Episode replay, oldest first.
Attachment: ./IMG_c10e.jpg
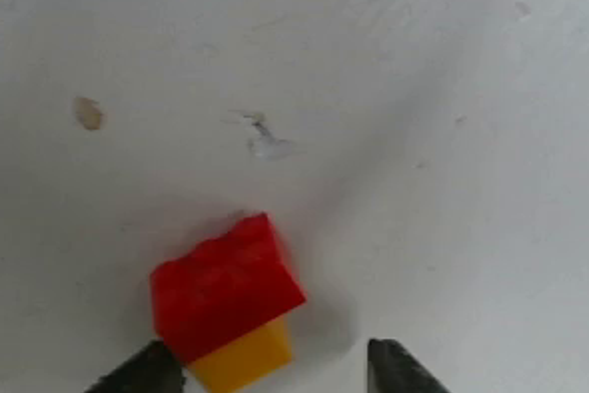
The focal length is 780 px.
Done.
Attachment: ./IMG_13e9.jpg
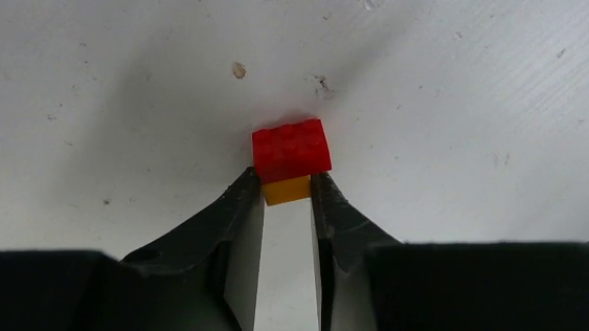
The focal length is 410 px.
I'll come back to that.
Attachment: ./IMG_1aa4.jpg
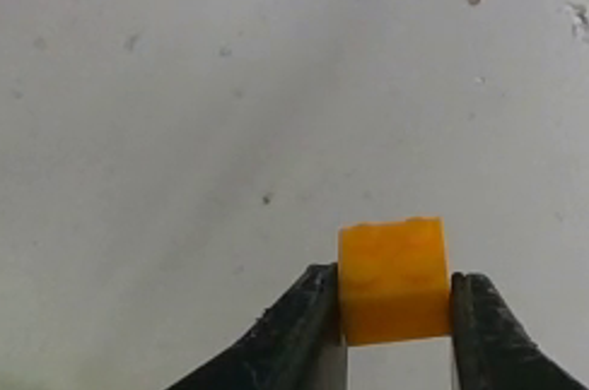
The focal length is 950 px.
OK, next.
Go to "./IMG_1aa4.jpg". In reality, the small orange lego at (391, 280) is 1.6 cm wide.
